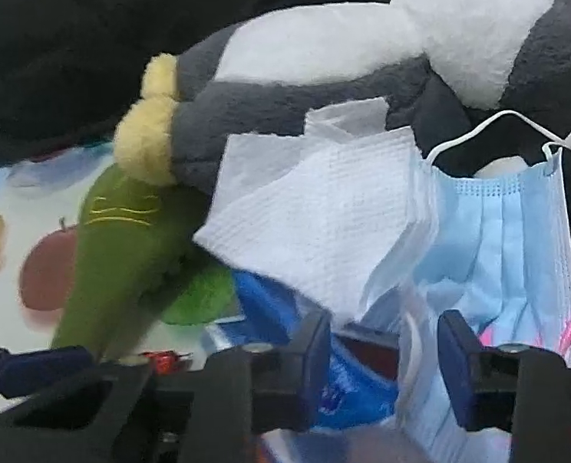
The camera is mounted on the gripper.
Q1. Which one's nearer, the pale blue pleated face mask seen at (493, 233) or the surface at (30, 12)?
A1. the pale blue pleated face mask seen at (493, 233)

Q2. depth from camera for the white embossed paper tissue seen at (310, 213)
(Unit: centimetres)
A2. 26.0 centimeters

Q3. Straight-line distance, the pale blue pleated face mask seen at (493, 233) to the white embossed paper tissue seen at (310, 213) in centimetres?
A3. 8.5 centimeters

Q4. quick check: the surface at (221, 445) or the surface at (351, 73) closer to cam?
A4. the surface at (221, 445)

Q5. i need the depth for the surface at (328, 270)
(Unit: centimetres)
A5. 23.6 centimeters

